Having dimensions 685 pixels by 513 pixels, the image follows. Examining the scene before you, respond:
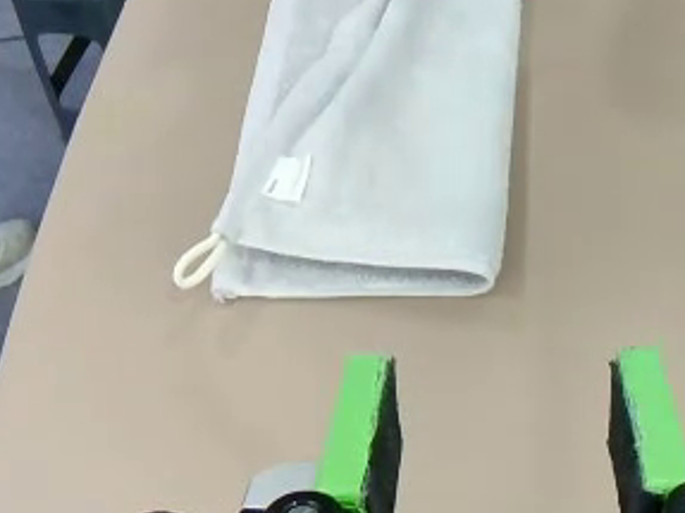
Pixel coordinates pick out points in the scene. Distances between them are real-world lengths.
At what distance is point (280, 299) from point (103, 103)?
0.694 ft

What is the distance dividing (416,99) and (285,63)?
0.320 ft

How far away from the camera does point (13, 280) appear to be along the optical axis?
1593 millimetres

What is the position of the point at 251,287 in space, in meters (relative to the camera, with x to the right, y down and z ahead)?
(-0.052, 0.018, 0.496)

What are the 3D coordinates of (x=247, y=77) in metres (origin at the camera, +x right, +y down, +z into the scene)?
(-0.067, -0.120, 0.580)

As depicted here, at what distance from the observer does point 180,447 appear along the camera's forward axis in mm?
458

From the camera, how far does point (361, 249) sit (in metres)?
0.494

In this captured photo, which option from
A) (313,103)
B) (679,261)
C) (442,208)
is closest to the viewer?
(679,261)

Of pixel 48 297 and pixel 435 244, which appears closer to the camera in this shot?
pixel 435 244

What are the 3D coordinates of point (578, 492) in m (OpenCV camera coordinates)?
(0.113, 0.119, 0.407)

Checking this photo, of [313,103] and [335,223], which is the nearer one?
[335,223]

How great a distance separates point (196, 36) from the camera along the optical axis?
60.7 cm

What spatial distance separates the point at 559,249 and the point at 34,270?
1.061 feet

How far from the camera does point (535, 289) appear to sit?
46.6 cm

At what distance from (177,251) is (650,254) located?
0.907 ft

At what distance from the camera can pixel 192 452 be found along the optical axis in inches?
17.92

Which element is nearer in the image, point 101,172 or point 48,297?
point 48,297

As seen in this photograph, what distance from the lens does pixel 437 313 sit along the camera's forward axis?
46.9 centimetres

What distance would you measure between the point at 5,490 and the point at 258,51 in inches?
13.08

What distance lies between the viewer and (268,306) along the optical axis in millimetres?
490

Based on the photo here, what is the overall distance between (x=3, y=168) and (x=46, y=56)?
0.253 metres

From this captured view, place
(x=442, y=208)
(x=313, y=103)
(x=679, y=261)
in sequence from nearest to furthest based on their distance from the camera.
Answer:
(x=679, y=261) → (x=442, y=208) → (x=313, y=103)

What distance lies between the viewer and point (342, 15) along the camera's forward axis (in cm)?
59.4
